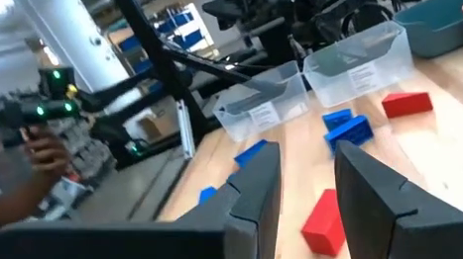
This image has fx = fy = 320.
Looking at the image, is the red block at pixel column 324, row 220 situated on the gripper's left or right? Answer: right
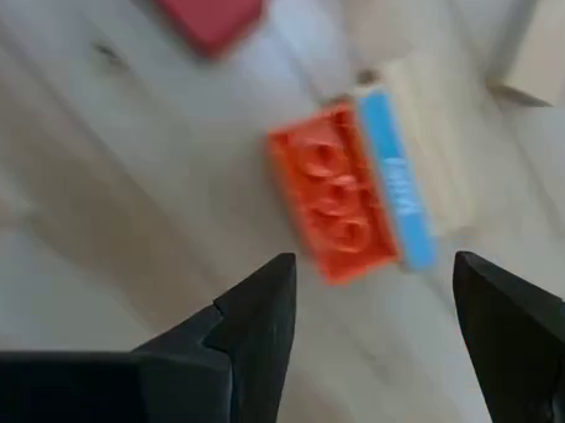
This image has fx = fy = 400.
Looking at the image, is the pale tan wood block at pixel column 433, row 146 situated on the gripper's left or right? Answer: right
